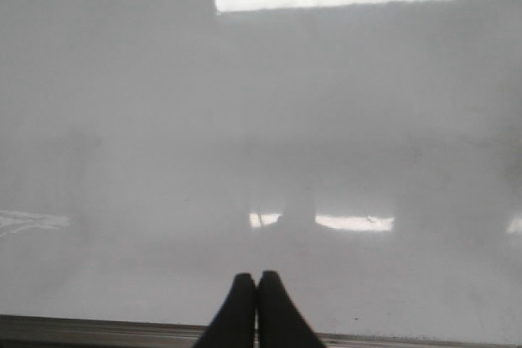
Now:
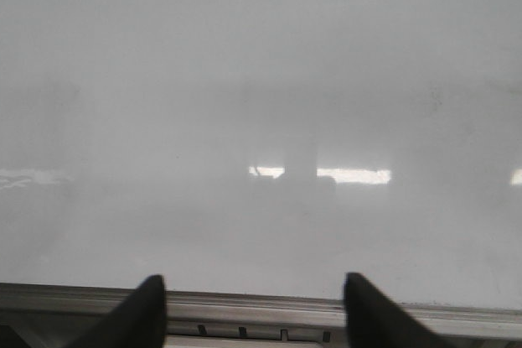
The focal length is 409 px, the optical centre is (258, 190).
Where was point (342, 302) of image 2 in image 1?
[336, 336]
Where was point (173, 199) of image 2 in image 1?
[181, 238]
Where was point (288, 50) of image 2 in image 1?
[287, 108]
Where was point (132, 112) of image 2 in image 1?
[147, 160]
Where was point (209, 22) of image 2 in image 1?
[218, 83]
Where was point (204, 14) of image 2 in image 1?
[214, 77]
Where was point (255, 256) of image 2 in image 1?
hidden
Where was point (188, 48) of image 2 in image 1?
[199, 105]
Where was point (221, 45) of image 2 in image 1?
[228, 103]
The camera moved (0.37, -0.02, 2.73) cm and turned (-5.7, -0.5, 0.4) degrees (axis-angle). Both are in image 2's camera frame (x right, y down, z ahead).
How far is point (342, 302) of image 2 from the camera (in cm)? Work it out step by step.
Same point in image 1: (336, 336)
Lens distortion: small
Without the rotation = (336, 336) rotated by (5.7, 0.5, -0.4) degrees = (338, 291)
Parallax in y = 291 - 302 = -11 px
Pixels from centre = 291 - 190 = 101 px
Depth = (focal length × move down - pixels from centre × move ahead) / parallax = (409 × (-0.02) - 101 × 2.73) / (-11) = (-8.18 - 275.73) / (-11) = -283.91 / (-11) = 25.8 cm
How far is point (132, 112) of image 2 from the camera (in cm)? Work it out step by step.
Same point in image 1: (147, 160)
Lens distortion: small
Without the rotation = (147, 160) rotated by (5.7, 0.5, -0.4) degrees = (149, 120)
Parallax in x = 149 - 132 = 17 px
Pixels from centre = 149 - 258 = -109 px
Depth = (focal length × move right - pixels from centre × move ahead) / parallax = (409 × 0.37 - (-109) × 2.73) / 17 = (151.33 - (-297.57)) / 17 = 448.9 / 17 = 26.4 cm
